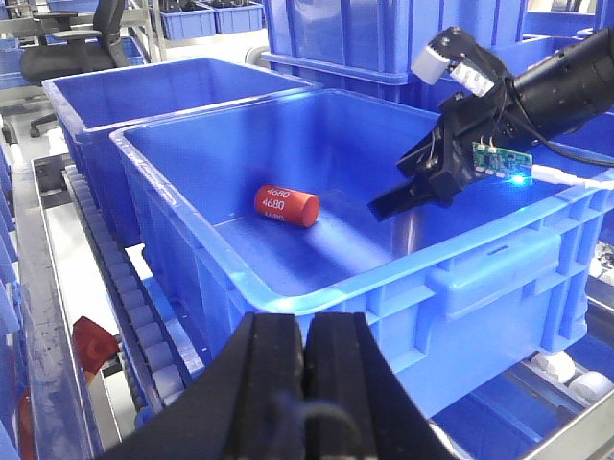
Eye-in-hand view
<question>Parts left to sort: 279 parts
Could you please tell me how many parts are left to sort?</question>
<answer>There are 279 parts left to sort.</answer>
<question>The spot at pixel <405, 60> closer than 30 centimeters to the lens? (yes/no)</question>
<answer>No</answer>
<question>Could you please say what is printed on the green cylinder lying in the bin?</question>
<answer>The cylinder is red, and it reads 4680.</answer>
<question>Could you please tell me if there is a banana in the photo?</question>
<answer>No, there isn't.</answer>
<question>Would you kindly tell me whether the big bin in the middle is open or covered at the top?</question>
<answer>The big bin in the middle is open at the top.</answer>
